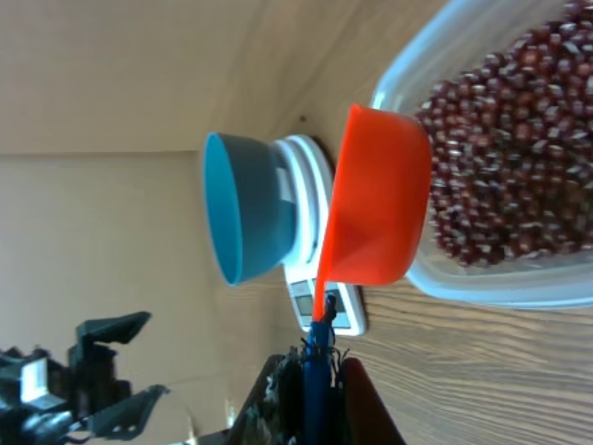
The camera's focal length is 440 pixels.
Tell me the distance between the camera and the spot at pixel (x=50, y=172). The camera is 111.2 centimeters from the spot at pixel (x=50, y=172).
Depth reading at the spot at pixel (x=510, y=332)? I'd estimate 25.0 centimeters.
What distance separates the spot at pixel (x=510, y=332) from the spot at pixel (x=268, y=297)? Close to 50.7 centimeters.
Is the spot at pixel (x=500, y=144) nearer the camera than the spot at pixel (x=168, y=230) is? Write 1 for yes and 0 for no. 1
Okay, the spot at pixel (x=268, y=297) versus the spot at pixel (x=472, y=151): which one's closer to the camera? Going with the spot at pixel (x=472, y=151).
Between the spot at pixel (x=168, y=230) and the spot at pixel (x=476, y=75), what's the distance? Approximately 110.5 centimeters.
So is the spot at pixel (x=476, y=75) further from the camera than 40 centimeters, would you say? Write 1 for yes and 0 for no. 0
